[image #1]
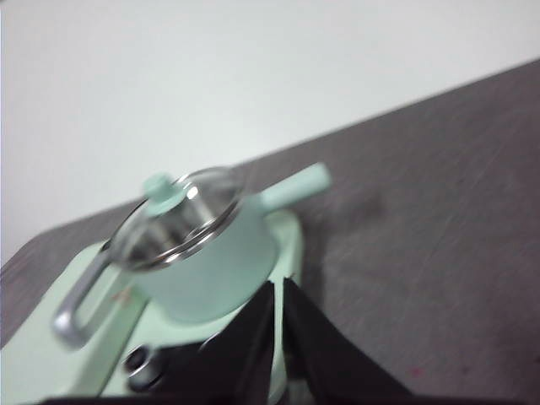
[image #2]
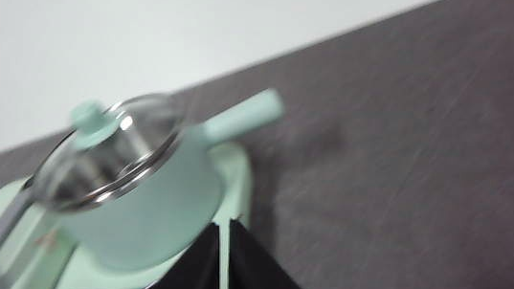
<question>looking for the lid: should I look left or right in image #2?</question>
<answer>left</answer>
